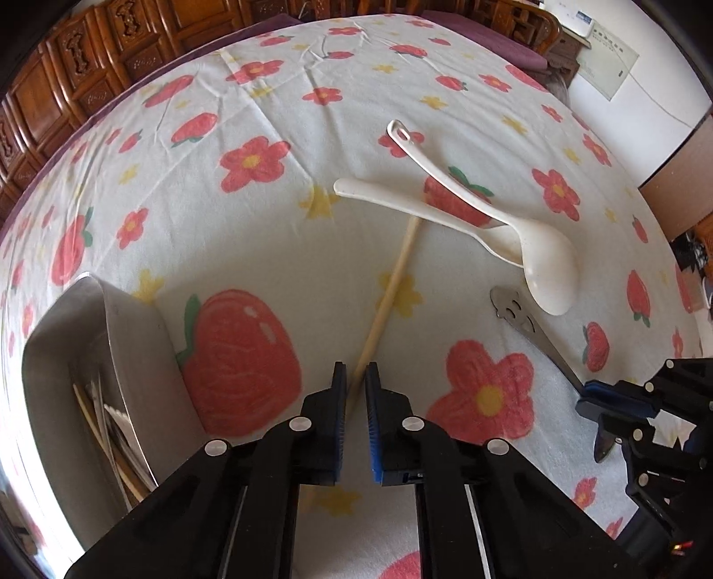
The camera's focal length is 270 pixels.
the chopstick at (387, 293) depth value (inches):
5.6
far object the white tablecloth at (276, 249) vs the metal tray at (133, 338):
white tablecloth
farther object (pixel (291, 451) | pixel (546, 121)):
pixel (546, 121)
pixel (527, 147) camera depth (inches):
7.3
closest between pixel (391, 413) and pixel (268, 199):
pixel (391, 413)
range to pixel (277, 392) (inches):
5.0
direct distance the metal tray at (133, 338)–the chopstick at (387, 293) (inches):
5.1
